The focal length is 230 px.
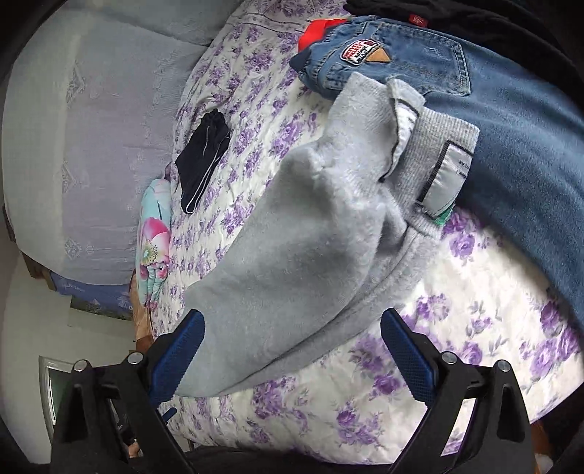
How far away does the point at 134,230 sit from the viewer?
0.983 metres

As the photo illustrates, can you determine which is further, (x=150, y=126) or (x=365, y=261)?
(x=150, y=126)

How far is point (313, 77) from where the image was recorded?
0.189 m

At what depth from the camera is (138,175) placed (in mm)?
773

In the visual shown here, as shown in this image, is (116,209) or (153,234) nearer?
(153,234)

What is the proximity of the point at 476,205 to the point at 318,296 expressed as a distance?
12.2 cm

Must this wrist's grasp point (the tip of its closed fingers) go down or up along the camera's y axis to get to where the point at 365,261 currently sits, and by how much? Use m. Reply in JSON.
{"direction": "up", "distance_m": 0.030}

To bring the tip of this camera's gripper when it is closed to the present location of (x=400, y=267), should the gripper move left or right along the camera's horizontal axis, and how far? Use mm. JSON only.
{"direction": "right", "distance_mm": 62}

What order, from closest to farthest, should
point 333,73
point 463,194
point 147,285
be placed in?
point 463,194 → point 333,73 → point 147,285

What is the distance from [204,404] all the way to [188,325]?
43.8cm

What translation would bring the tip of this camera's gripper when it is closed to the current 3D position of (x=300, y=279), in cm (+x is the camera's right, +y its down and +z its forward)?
(0.4, -1.4, 3.4)

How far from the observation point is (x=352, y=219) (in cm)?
9.9

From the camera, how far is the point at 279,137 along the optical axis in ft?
0.982

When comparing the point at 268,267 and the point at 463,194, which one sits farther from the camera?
the point at 268,267

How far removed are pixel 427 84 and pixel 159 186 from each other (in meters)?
0.978

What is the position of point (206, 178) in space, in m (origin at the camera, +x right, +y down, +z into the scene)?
(-0.226, -0.181, 0.534)

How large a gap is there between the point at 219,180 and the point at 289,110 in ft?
0.743

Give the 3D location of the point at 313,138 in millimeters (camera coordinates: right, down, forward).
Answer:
(23, -125, 235)

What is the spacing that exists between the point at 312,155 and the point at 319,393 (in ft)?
0.621

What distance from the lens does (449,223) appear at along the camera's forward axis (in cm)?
11.9

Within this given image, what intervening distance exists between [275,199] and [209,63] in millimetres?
642

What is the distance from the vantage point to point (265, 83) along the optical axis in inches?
15.80

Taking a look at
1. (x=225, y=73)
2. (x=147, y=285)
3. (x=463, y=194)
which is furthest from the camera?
(x=147, y=285)

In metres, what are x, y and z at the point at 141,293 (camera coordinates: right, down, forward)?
(-0.670, 0.199, 0.811)

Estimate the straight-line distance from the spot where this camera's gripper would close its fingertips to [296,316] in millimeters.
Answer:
45

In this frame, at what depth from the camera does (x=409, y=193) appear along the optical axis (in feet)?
0.375

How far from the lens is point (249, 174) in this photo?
34.9cm
